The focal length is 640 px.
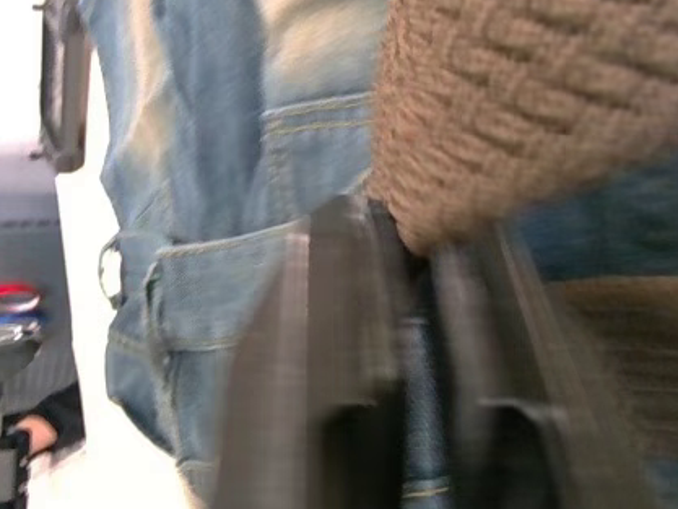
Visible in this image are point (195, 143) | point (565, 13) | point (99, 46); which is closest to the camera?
point (565, 13)

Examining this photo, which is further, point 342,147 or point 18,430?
point 18,430

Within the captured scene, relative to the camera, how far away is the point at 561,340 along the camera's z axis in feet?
0.21

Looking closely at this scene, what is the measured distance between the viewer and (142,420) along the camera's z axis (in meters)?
0.39

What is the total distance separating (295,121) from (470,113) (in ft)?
0.54

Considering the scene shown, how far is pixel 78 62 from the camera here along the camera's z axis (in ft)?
1.99

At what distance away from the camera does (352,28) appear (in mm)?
198

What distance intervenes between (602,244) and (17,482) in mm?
271

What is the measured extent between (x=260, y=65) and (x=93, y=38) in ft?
0.98

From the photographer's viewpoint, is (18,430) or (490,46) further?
(18,430)

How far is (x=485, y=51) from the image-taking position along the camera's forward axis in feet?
0.20

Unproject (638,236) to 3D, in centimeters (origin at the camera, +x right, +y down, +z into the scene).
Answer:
(5.8, -0.3, 12.1)

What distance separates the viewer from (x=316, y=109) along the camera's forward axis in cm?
21.4

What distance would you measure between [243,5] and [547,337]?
22.8cm

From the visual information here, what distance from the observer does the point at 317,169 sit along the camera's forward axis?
0.22m

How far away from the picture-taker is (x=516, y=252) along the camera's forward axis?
66mm

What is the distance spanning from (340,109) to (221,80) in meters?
0.08

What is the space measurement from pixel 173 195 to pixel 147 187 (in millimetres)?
60

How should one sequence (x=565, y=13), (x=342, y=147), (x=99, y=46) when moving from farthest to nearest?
(x=99, y=46)
(x=342, y=147)
(x=565, y=13)

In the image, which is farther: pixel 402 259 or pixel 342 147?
pixel 342 147

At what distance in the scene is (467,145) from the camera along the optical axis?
65 mm

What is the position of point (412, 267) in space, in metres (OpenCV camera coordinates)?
(0.008, 0.001, 0.070)

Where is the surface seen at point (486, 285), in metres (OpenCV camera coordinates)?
(0.015, 0.003, 0.064)
